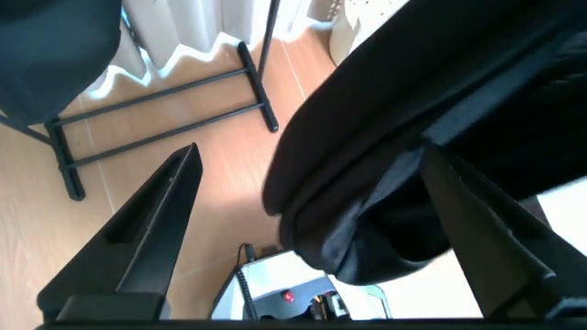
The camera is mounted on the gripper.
Point x=427, y=278 appears at a camera distance of 123 cm.
distance from point x=195, y=125 to point x=40, y=156 is roughly 54 cm
The distance of point x=427, y=278 from point x=177, y=290 is about 98 cm.
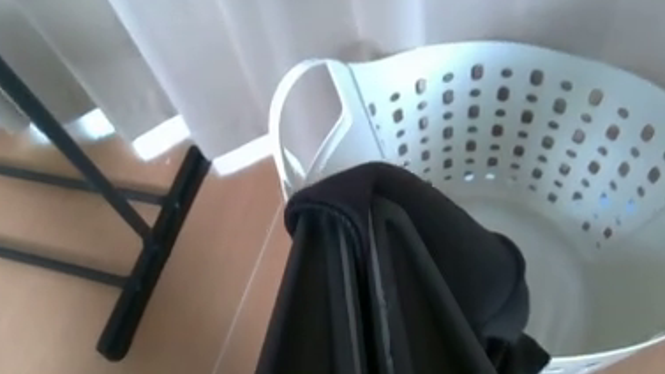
Point x=196, y=96 appears at a camera distance of 92 cm.
distance from point x=524, y=157 to point x=385, y=110 is roughly 22 cm
The distance of point x=616, y=277 from point x=612, y=316 is about 6 cm.
